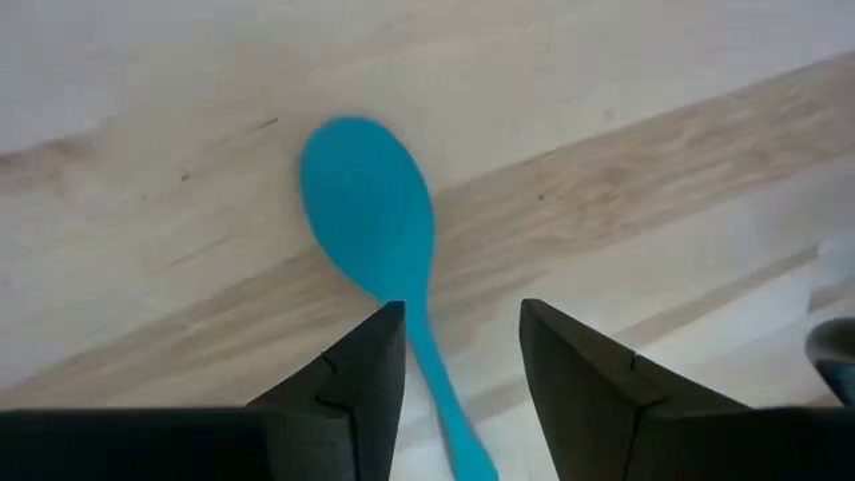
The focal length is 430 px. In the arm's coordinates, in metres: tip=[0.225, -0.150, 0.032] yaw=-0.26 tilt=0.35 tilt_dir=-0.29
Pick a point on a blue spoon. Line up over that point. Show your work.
Blue spoon: at (366, 198)
Spot straight below the gripper: (407, 248)
Error right in the picture ≈ -0.015 m
Error up in the picture ≈ 0.021 m
Picture right, in the arm's axes = (cos(yaw), sin(yaw)) = (cos(-0.26), sin(-0.26)) = (0.966, -0.257)
Picture up, in the arm's axes = (-sin(yaw), cos(yaw)) = (0.257, 0.966)
Move = error right × picture right + error up × picture up = -0.015 × (0.966, -0.257) + 0.021 × (0.257, 0.966) = (-0.009, 0.024) m
Goal = tip + move = (0.225, -0.150) + (-0.009, 0.024) = (0.216, -0.126) m
Distance to move = √((-0.009)² + 0.024²) = 0.026 m
Already lined up (within 0.02 m)? 0.026 ≥ 0.02, so no
